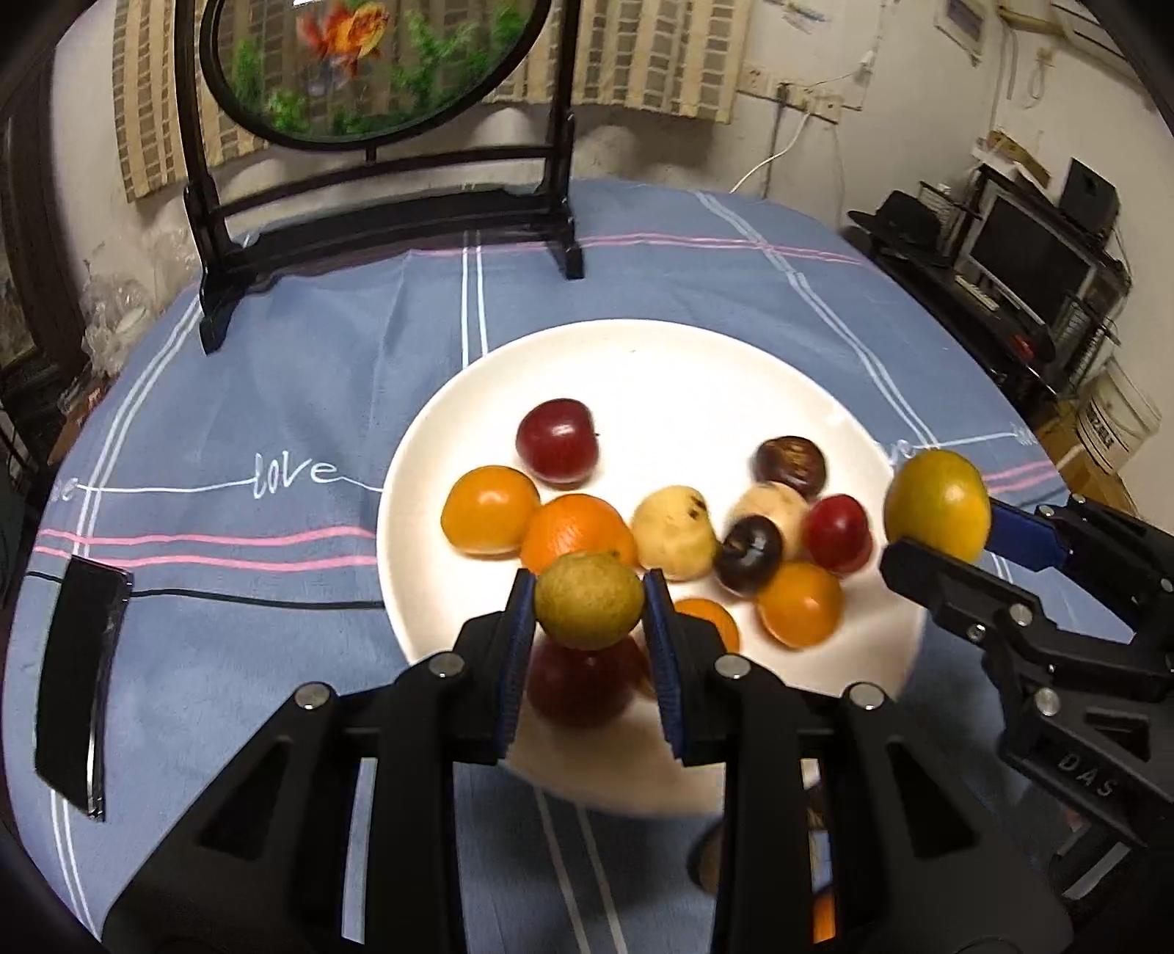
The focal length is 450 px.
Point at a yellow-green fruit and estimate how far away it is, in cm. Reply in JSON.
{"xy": [588, 601], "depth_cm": 10.5}
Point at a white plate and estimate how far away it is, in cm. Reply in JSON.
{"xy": [682, 402], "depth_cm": 26.1}
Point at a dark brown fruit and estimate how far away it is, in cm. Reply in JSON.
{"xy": [792, 461], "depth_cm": 21.5}
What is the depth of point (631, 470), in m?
0.229
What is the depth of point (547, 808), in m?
0.131
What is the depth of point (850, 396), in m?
0.291
